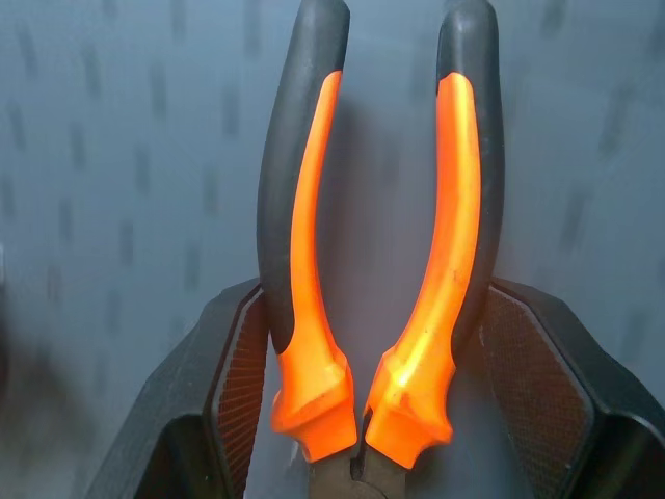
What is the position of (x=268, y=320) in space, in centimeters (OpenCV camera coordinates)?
(-1.3, 1.6, 9.0)

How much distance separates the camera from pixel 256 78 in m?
0.115

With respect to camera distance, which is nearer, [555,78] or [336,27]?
[336,27]

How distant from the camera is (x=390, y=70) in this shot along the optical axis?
0.109 metres

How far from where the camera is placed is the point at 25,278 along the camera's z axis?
0.439 ft

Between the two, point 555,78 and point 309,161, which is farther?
point 555,78

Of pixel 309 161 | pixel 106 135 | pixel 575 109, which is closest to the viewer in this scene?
pixel 309 161

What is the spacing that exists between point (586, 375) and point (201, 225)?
100 mm

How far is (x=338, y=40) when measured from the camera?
8.3 cm

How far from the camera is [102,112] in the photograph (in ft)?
0.404

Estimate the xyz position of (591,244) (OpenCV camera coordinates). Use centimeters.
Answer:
(6.8, -0.1, 10.5)

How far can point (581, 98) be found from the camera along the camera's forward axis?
103 millimetres

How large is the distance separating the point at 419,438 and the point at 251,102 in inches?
3.78

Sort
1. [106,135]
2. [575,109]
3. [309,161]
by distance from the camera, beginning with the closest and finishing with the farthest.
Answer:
[309,161]
[575,109]
[106,135]

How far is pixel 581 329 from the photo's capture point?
7.1cm

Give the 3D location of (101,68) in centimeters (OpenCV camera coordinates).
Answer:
(-6.8, -5.4, 12.2)

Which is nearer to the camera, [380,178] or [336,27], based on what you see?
[336,27]

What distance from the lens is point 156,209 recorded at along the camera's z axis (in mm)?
123

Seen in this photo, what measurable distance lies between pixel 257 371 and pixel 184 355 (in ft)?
0.069

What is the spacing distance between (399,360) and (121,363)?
9.3 cm

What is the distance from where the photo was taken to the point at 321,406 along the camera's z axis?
0.087 m

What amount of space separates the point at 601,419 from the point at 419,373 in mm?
35
